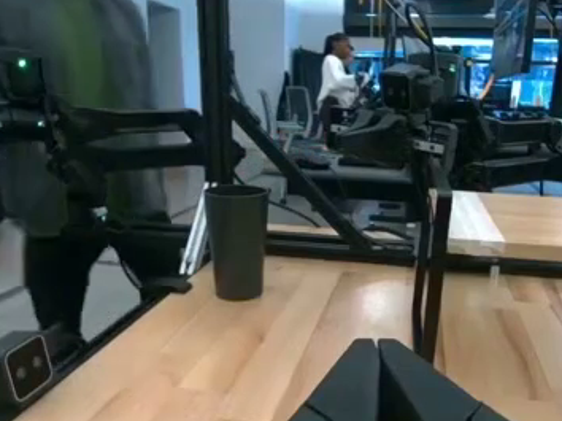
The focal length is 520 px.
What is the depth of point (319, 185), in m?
1.162
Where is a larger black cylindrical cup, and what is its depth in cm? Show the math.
Pixel: (235, 202)
Edges: (210, 243), (264, 243)
Span in pixels = 264 - 210 = 54 px
Actual span ≈ 6.3 cm
Distance = focal length · actual span / span in pixels = 520 · 6.3 / 54 = 60.7 cm
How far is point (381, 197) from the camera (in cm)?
116.7
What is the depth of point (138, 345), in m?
0.515
